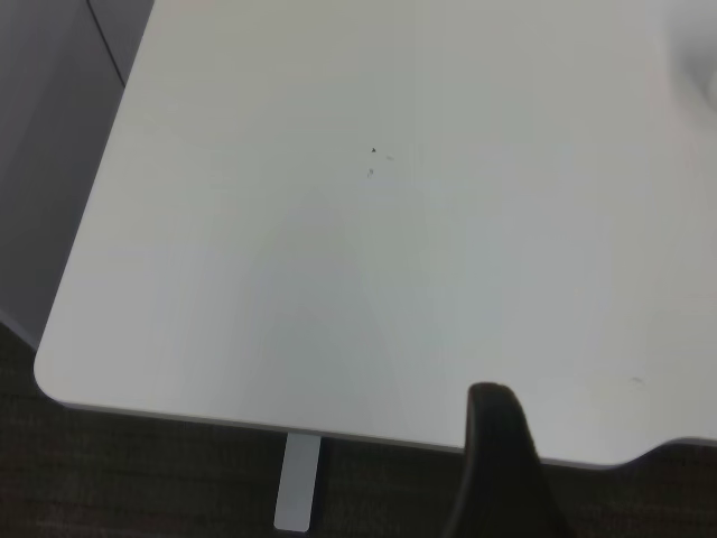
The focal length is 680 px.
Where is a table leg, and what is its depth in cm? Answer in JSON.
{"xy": [295, 499], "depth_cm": 134.4}
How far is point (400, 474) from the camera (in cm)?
139.1
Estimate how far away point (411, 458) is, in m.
1.40
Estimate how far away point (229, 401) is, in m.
0.48
